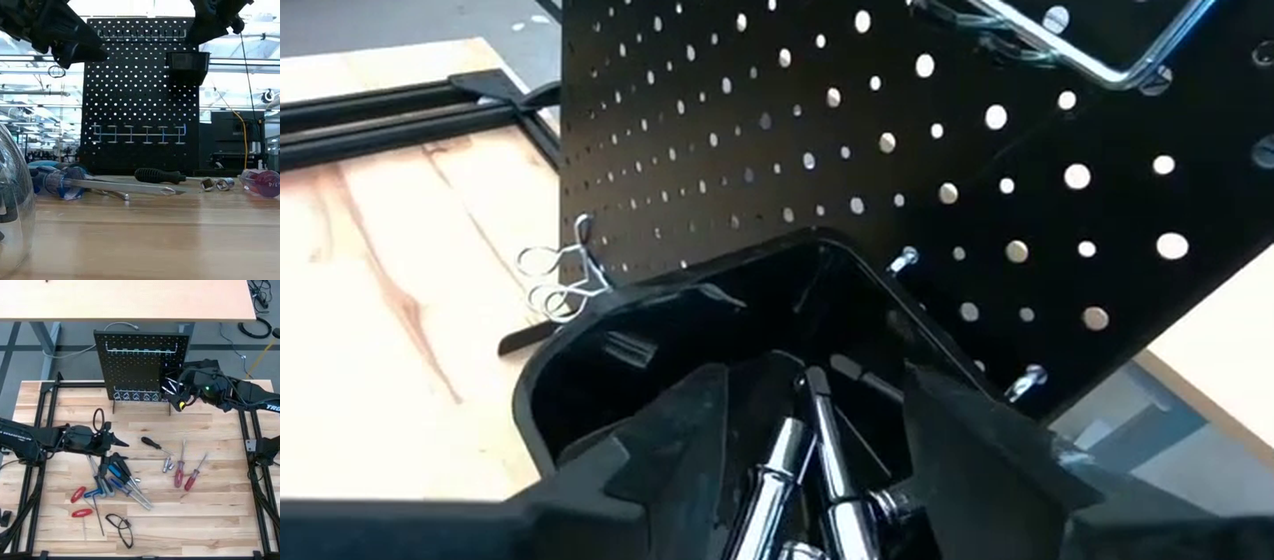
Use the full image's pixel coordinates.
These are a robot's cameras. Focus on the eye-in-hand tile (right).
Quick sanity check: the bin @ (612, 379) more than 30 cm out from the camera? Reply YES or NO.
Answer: NO
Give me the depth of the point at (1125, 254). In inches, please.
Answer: 5.3 in
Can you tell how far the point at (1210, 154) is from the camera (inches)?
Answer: 4.6 in
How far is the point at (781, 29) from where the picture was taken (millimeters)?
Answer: 194 mm
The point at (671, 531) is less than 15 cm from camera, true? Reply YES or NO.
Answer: YES
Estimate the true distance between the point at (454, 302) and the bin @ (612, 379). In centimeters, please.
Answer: 37.1 cm
